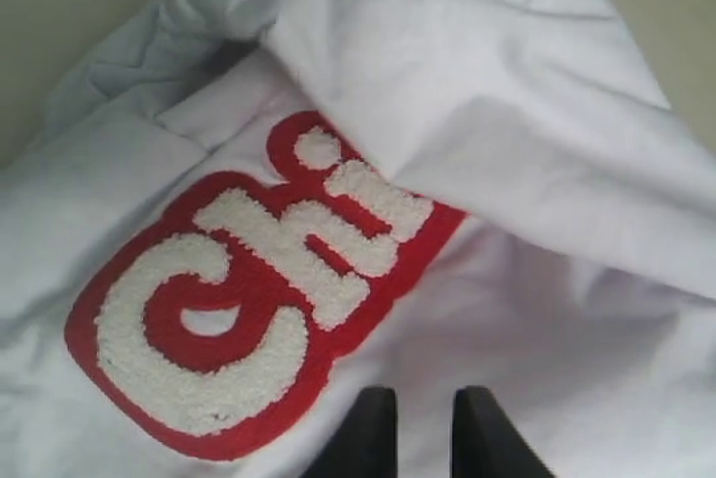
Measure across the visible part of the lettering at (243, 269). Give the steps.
True size ≈ 8.3 cm
Edge pixels: (169, 205), (343, 356)
Size in the image = √((343 − 169)² + (356 − 205)²) = 230 px
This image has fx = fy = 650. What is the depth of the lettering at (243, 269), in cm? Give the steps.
Depth = focal length × true size ÷ size in the image = 650 × 8.3 ÷ 230 = 23.5 cm
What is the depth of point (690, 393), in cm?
20.6
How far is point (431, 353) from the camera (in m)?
0.226
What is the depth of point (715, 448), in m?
0.201
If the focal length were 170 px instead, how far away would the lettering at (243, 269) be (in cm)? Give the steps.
Depth = focal length × true size ÷ size in the image = 170 × 8.3 ÷ 230 = 6.1 cm
